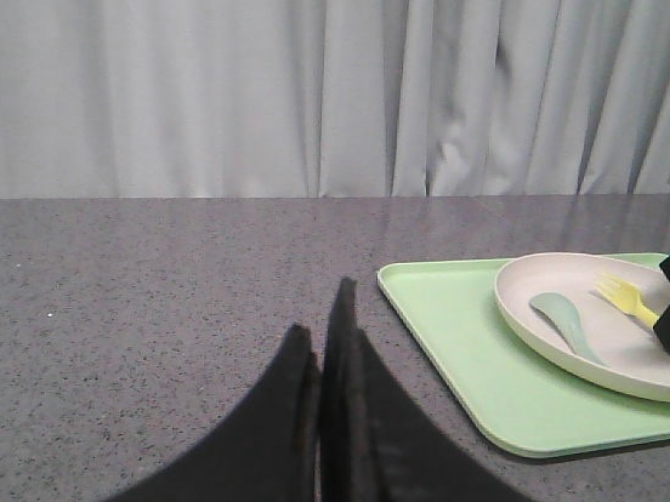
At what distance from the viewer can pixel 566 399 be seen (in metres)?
0.446

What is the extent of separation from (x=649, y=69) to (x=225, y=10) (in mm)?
619

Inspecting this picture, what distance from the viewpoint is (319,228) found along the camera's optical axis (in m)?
0.721

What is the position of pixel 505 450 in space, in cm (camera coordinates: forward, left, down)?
(39.5, -11.1, 13.0)

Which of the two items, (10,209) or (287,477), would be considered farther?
(10,209)

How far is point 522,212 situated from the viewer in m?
0.841

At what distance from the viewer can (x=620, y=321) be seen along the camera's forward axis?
556 mm

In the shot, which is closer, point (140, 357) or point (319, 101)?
point (140, 357)

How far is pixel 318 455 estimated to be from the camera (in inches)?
4.16

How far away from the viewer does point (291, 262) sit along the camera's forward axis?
0.627 meters

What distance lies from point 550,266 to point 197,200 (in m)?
0.438

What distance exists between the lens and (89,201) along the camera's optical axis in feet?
2.410

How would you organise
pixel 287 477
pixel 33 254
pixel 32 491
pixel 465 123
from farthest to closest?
pixel 465 123
pixel 33 254
pixel 32 491
pixel 287 477

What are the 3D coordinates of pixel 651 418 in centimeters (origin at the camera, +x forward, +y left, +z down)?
(43.4, -22.6, 12.0)

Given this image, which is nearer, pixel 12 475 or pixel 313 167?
pixel 12 475

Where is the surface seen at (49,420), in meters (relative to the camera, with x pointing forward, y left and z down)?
(0.385, 0.182, 0.108)

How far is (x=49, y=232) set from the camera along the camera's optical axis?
2.119 ft

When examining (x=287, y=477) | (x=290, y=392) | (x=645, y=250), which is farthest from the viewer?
(x=645, y=250)

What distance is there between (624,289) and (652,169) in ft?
1.516

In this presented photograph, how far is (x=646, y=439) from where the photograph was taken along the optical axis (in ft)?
1.326

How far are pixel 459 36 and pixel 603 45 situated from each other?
230 millimetres

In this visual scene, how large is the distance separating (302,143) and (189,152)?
148mm

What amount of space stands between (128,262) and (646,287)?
51.8 cm
